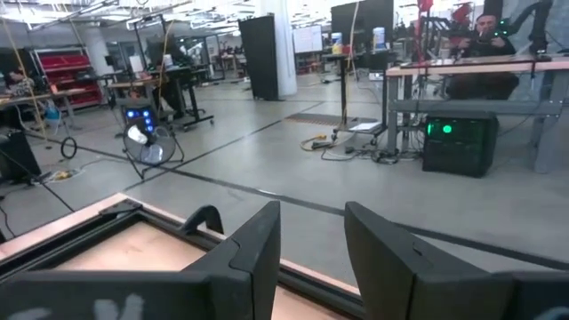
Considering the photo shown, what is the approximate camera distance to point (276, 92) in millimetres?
5372

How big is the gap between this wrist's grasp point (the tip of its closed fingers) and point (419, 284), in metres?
0.054

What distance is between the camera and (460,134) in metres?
2.378

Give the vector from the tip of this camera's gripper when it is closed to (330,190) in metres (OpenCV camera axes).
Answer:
(0.355, 0.216, 2.250)

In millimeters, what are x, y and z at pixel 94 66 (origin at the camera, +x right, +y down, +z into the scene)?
(-3303, -1656, 4959)

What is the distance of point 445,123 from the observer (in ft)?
7.969

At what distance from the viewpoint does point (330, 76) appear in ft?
20.592

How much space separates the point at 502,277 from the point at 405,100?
297.8 cm

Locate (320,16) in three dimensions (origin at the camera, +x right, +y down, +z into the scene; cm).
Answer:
(63.0, -261.1, 516.8)

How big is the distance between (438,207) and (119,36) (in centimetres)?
547.2

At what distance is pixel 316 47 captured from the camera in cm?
527.1

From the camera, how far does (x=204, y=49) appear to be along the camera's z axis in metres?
5.117

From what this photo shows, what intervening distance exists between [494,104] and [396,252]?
290.5cm

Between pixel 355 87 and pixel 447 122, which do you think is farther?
pixel 355 87

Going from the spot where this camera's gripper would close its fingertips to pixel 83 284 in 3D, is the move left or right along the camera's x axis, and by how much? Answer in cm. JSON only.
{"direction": "left", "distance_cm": 3.6}

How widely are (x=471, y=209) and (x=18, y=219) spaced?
3.506 metres

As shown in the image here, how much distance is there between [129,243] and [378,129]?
3.106m

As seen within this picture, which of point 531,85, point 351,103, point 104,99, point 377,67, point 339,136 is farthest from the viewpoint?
point 104,99

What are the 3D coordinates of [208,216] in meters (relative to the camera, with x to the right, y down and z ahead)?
(-0.133, 0.095, 0.501)

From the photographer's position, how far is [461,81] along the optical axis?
2601mm

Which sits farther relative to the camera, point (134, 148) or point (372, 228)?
point (134, 148)

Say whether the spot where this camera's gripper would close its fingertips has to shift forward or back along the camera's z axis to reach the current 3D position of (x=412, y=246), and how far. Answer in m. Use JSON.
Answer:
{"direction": "back", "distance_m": 0.039}

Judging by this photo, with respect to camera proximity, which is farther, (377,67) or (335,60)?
(335,60)

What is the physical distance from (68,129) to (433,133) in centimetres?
543.2

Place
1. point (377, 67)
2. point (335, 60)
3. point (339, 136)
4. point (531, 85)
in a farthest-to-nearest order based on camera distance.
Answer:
point (339, 136) → point (335, 60) → point (377, 67) → point (531, 85)

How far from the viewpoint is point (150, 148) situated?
3073mm

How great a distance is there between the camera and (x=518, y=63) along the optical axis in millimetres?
2078
